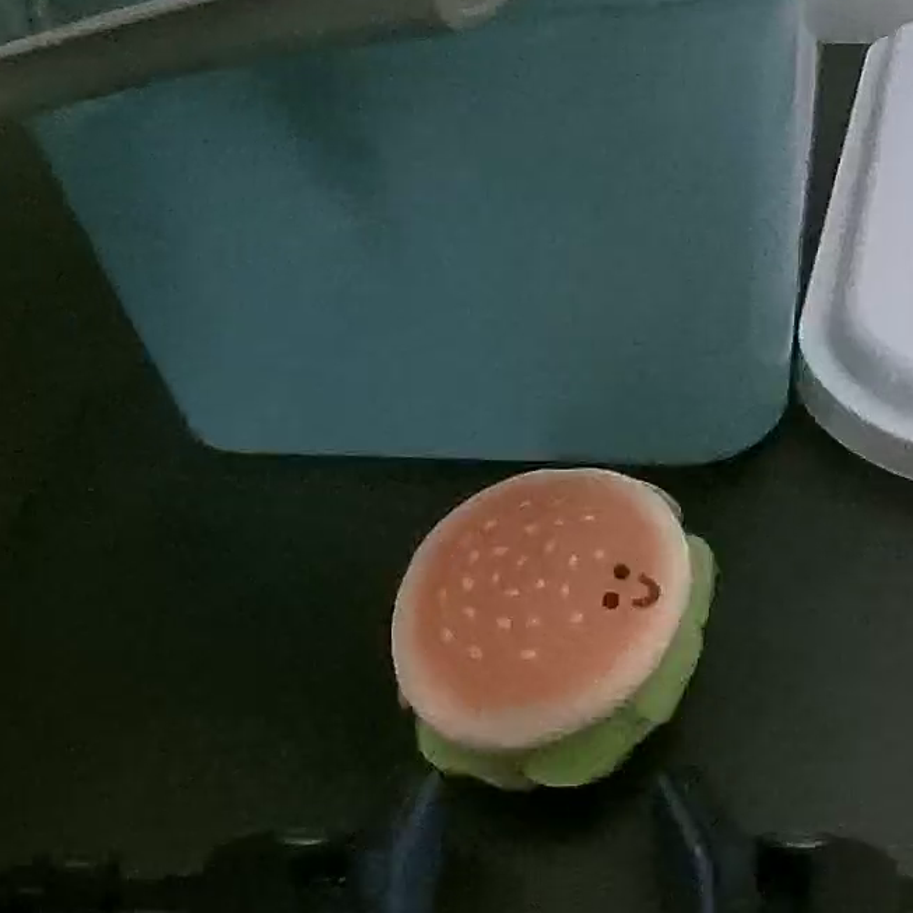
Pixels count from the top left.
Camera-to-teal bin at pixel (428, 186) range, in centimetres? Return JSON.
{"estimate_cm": 17.3}
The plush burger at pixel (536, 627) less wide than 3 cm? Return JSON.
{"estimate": false}
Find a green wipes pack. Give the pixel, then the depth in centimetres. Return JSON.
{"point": null, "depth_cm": null}
